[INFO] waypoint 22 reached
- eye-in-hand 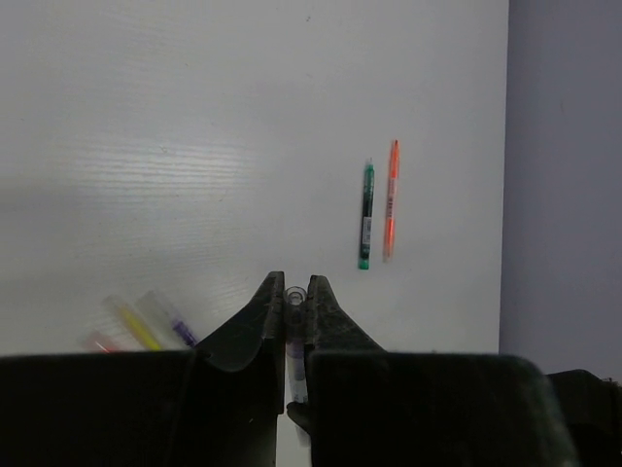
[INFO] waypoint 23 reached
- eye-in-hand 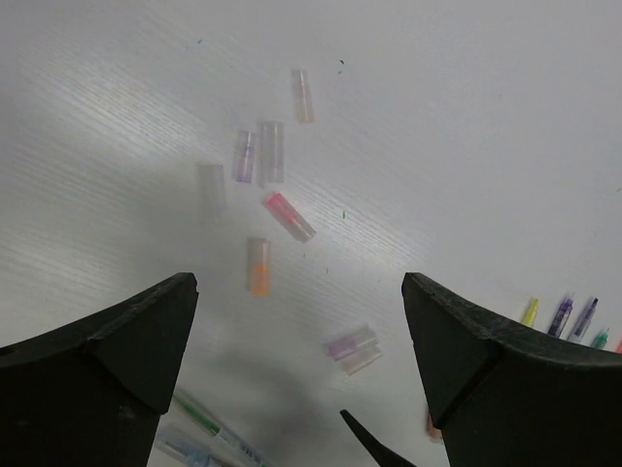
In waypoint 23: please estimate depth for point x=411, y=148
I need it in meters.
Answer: 0.292
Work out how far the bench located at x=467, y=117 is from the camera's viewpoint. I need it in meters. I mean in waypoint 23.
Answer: 0.305
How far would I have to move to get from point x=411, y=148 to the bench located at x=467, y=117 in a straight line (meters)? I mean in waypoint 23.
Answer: 0.057
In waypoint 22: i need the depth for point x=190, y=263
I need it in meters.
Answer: 0.289
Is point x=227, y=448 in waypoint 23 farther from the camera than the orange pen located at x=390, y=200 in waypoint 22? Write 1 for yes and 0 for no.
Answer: 0
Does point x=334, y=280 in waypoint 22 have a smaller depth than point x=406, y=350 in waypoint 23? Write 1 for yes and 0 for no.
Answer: 0
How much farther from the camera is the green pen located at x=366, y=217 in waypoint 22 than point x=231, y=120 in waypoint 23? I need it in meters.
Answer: 0.170
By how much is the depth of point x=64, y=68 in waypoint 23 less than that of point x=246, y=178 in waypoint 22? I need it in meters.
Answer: 0.106
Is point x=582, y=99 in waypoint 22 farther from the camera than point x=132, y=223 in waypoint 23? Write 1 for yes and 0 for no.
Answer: 1
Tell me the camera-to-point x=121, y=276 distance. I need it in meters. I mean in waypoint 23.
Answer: 0.238
